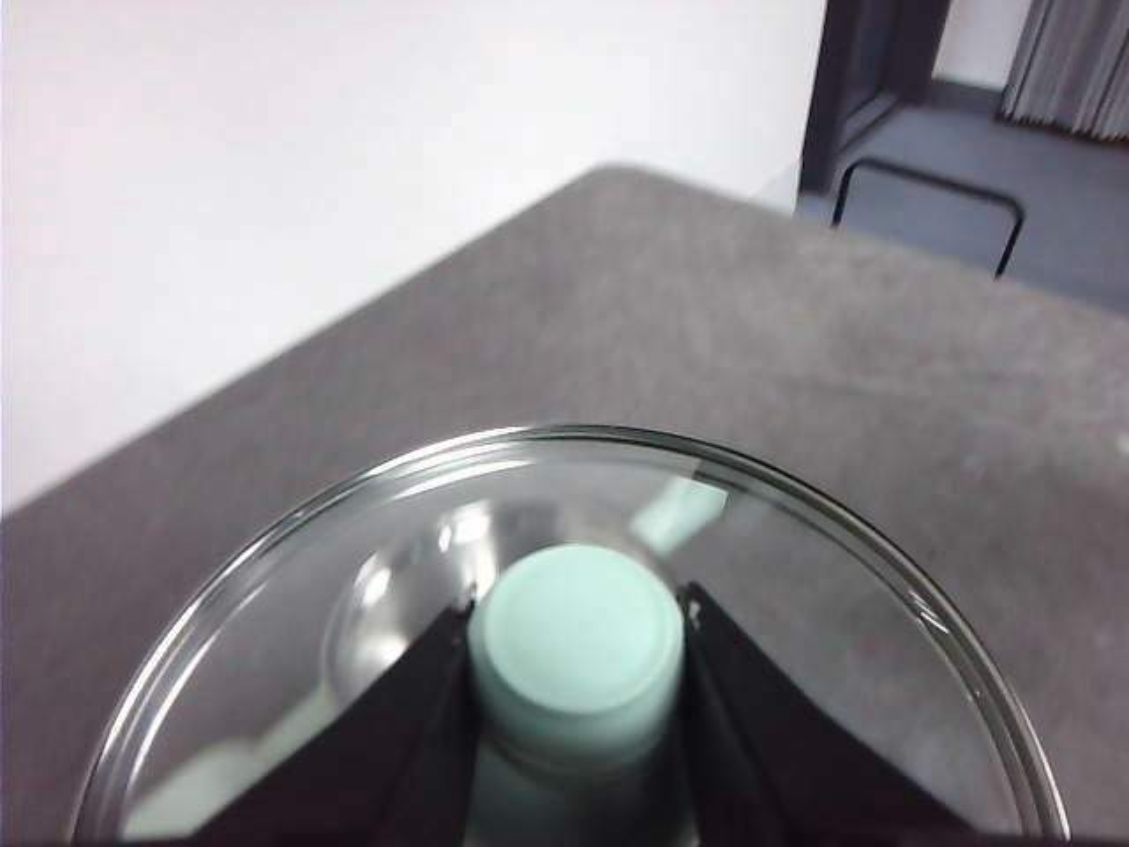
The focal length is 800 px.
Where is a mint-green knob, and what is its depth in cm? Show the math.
Position in the image: (577, 627)
Endpoints: (575, 544), (575, 768)
Apparent size = 768 - 544 = 224 px
Real size ≈ 3.0 cm
Depth = focal length · real size / apparent size = 800 · 3.0 / 224 = 10.7 cm
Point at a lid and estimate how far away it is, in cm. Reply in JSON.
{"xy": [304, 618], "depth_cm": 16.5}
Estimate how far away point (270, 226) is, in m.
0.642
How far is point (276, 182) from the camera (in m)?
0.627
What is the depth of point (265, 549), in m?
0.171
